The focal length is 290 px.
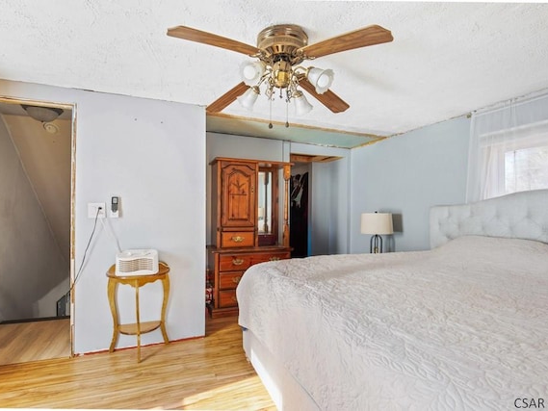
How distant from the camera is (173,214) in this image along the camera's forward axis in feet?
8.32

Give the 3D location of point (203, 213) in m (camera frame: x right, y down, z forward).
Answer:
(-0.64, 0.07, 2.64)

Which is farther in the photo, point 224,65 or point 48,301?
point 48,301

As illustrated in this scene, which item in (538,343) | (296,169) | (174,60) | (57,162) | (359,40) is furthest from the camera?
(296,169)

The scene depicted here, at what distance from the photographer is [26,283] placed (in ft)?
11.0

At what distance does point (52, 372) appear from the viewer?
1984 millimetres

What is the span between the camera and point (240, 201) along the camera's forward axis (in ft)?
10.9

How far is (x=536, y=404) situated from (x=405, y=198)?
295 cm

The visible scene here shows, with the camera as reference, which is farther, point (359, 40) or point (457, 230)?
point (457, 230)

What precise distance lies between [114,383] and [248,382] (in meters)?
0.87

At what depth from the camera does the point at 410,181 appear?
330cm

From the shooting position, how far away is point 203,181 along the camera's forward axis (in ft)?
8.63

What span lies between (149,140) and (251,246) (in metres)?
1.61

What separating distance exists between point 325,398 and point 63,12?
1.95 metres

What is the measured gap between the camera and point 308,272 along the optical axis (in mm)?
1813

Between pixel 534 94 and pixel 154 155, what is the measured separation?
3.03 m

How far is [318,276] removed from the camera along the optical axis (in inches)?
67.9

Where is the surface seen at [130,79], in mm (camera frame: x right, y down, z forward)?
(-1027, -901, 2065)

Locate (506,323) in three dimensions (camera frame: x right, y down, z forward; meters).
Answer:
(0.81, 0.41, 1.03)

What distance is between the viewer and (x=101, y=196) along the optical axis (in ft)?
7.59

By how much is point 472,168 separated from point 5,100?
3.76 metres

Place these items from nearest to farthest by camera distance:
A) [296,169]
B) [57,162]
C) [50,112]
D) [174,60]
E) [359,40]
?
1. [359,40]
2. [174,60]
3. [50,112]
4. [57,162]
5. [296,169]

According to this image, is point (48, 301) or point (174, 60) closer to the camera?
point (174, 60)
